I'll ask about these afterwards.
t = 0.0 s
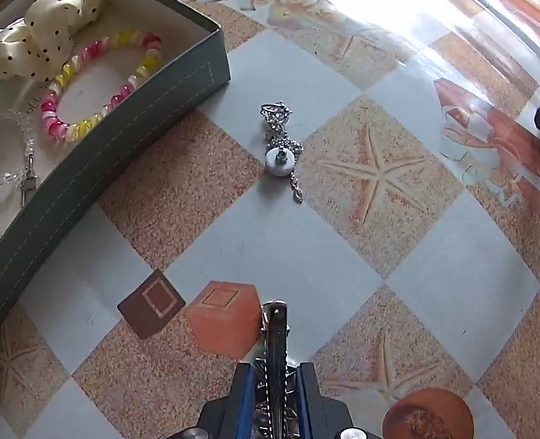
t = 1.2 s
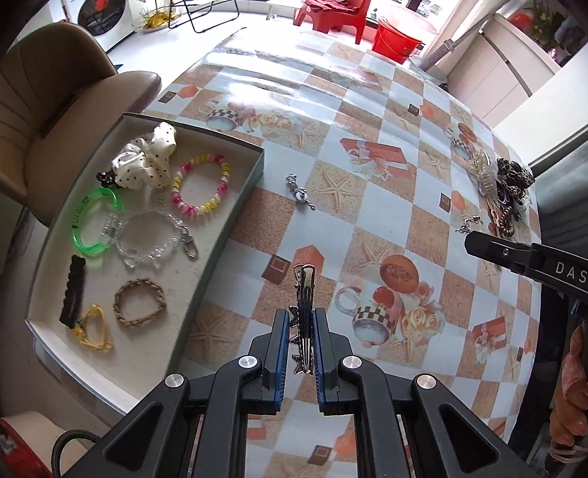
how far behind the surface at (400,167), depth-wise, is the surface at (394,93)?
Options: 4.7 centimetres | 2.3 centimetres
4.7 centimetres
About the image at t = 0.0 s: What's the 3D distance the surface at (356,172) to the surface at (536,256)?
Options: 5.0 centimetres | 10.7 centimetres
10.7 centimetres
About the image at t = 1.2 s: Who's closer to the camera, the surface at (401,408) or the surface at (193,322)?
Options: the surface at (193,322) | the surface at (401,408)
the surface at (401,408)
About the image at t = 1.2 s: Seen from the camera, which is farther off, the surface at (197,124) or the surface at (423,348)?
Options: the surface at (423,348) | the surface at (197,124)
the surface at (197,124)
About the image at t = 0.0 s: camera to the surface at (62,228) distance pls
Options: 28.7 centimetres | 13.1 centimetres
13.1 centimetres
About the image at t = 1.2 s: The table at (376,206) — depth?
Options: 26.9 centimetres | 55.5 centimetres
26.9 centimetres
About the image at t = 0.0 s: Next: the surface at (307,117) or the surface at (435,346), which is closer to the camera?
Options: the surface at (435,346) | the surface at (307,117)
the surface at (435,346)
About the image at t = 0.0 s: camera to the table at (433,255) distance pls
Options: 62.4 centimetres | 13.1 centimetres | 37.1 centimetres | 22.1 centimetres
13.1 centimetres
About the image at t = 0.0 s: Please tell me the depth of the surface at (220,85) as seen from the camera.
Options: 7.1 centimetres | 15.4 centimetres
15.4 centimetres
